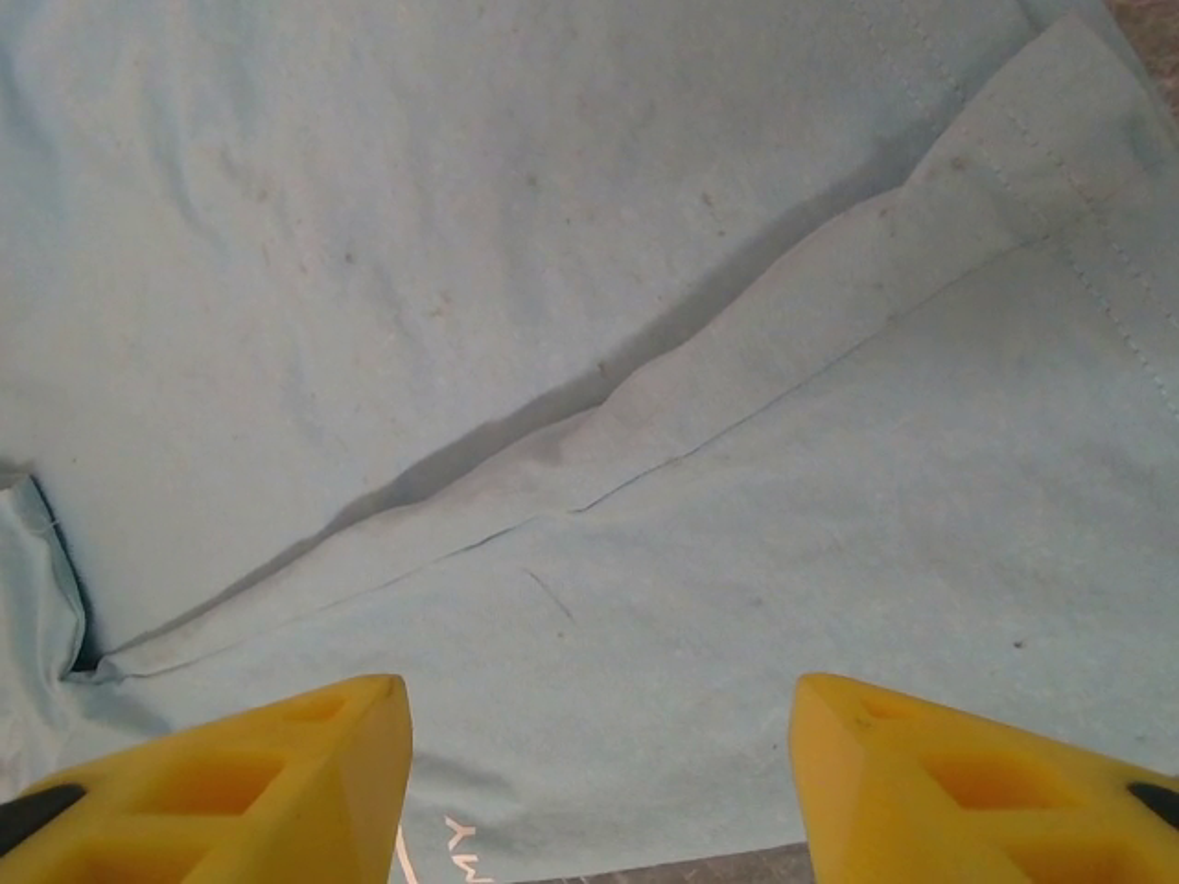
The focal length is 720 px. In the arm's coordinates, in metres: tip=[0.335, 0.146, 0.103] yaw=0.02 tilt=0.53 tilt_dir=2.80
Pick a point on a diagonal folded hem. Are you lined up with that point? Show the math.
Diagonal folded hem: at (607, 396)
Where the gripper would land: (778, 502)
Gap right in the image ≈ -0.043 m
Gap up in the image ≈ 0.021 m
Image right, in the arm's axes = (cos(yaw), sin(yaw)) = (cos(0.02), sin(0.02)) = (1.000, 0.020)
Image up, in the arm's axes = (-sin(yaw), cos(yaw)) = (-0.020, 1.000)
Move = gap right × image right + gap up × image up = -0.043 × (1.000, 0.020) + 0.021 × (-0.020, 1.000) = (-0.043, 0.020) m
Goal = tip + move = (0.335, 0.146) + (-0.043, 0.020) = (0.292, 0.166) m
Length of the move = √((-0.043)² + 0.020²) = 0.047 m
Lined up (within 0.02 m)? 0.047 ≥ 0.02, so no
